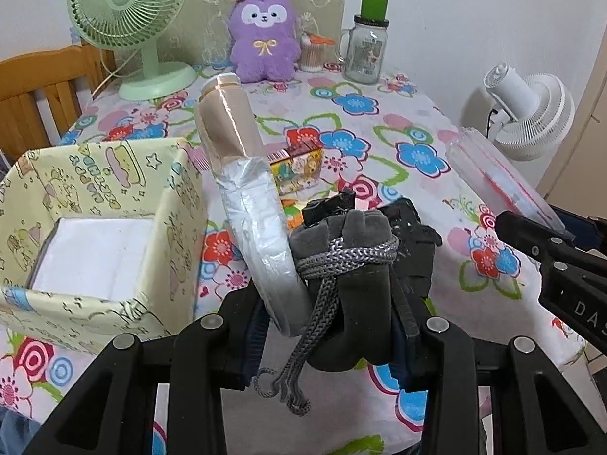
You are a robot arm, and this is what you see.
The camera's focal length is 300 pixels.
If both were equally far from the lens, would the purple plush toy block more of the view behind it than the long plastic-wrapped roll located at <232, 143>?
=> yes
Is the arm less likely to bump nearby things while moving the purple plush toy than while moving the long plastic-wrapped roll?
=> no
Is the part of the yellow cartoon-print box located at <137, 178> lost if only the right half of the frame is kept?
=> yes
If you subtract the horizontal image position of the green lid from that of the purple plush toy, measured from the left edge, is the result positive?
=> no
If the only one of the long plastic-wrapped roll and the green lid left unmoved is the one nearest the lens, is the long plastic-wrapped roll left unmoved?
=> yes
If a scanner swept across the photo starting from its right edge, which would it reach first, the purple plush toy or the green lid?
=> the green lid
